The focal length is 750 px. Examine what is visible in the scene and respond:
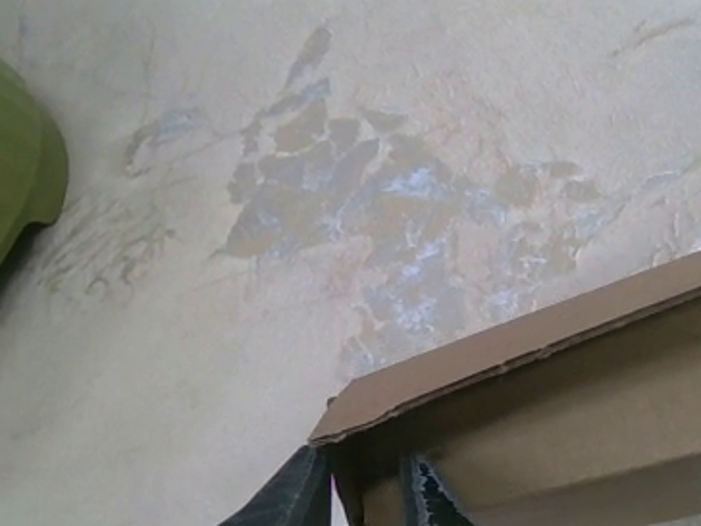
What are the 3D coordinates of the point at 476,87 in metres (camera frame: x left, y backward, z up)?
(-0.054, -0.323, 0.073)

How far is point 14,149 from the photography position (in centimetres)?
35.5

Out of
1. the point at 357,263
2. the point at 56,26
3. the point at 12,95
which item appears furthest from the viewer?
the point at 56,26

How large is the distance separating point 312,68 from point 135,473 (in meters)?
0.20

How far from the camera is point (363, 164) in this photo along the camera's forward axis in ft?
1.09

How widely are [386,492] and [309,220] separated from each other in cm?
19.9

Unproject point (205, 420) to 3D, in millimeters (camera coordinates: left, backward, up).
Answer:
(62, -322, -68)

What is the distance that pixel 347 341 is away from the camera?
30.8cm

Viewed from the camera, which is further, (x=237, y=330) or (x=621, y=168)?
(x=237, y=330)

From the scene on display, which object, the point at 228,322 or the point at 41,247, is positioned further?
the point at 41,247

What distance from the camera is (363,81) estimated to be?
13.65 inches

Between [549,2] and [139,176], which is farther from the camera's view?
[139,176]

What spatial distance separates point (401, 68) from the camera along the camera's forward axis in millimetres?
341

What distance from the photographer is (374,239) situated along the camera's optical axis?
319 millimetres

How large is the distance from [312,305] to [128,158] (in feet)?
0.44

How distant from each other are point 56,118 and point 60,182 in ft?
0.14

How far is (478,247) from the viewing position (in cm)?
30.0

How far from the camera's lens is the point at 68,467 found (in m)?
0.34

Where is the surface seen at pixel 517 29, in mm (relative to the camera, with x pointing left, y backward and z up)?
(-71, -325, 98)

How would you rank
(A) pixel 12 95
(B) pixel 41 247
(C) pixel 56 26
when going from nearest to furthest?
(A) pixel 12 95 → (B) pixel 41 247 → (C) pixel 56 26

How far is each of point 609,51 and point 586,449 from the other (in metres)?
0.22

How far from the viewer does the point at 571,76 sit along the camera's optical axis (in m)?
0.31

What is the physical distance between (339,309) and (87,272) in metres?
0.14
